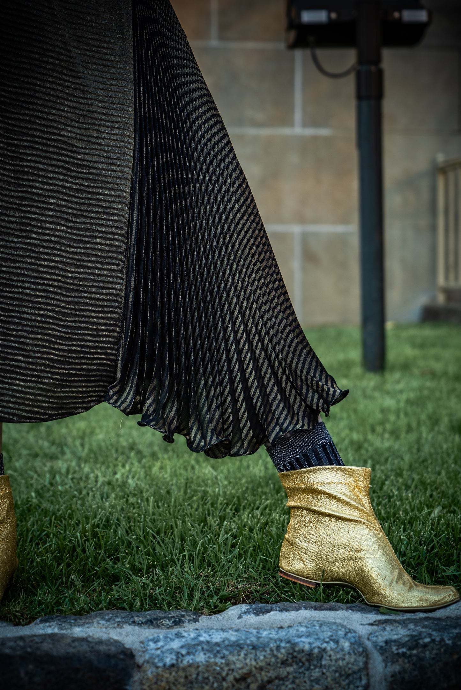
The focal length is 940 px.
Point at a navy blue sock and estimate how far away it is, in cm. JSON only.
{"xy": [305, 450], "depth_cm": 122.8}
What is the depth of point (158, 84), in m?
1.21
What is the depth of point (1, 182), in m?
1.14
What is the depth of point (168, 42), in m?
1.22
